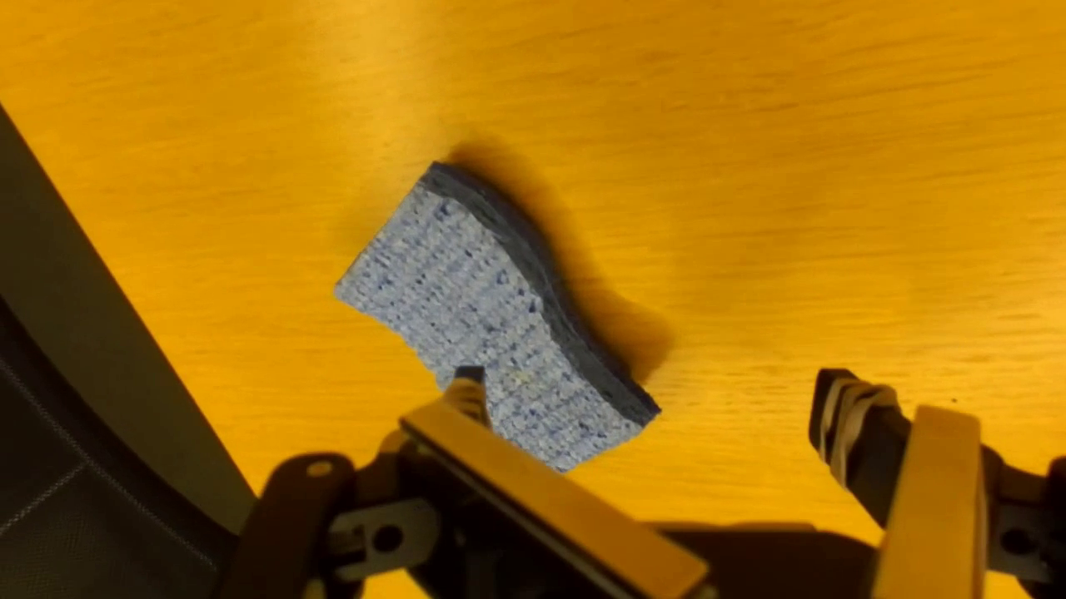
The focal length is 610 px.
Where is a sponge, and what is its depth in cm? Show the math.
Position in the image: (453, 279)
Endpoints: (390, 219), (634, 435)
Apparent size = √((634 − 390)² + (435 − 219)²) = 326 px
Actual size ≈ 10.5 cm
Distance = focal length × actual size / apparent size = 610 × 10.5 / 326 = 19.6 cm
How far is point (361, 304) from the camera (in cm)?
21.7
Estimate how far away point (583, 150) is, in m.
0.19
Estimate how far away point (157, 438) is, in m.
0.52
